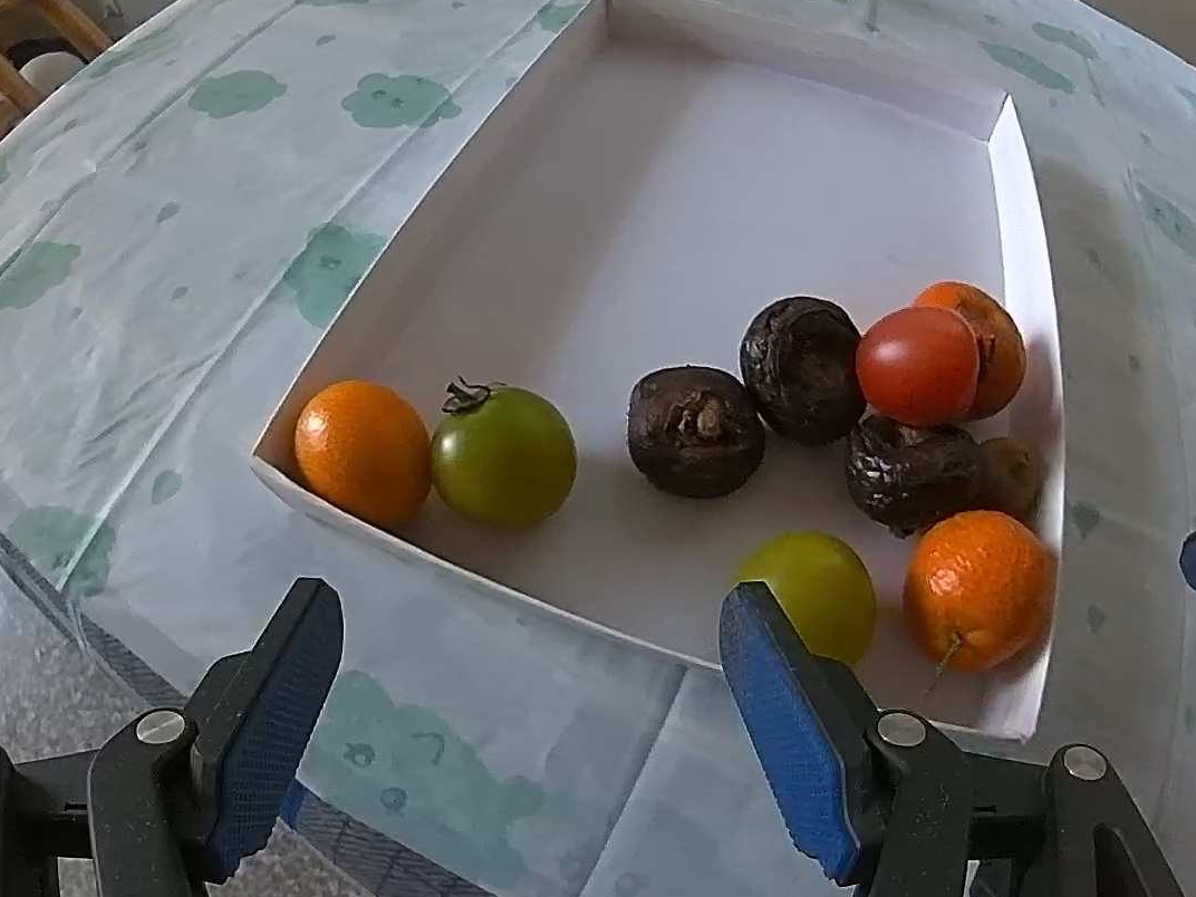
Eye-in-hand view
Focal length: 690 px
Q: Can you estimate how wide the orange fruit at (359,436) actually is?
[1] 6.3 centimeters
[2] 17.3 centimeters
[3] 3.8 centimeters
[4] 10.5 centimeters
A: 3
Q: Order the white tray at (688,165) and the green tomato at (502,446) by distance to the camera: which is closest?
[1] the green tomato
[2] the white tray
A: 1
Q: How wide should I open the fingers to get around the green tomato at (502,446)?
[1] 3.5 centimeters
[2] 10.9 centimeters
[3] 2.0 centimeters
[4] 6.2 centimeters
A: 1
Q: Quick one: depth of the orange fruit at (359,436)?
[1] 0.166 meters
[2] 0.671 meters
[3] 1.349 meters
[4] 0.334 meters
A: 1
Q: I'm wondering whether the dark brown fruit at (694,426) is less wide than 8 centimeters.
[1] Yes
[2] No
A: 1
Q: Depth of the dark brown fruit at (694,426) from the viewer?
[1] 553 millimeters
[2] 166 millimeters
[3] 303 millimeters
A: 2
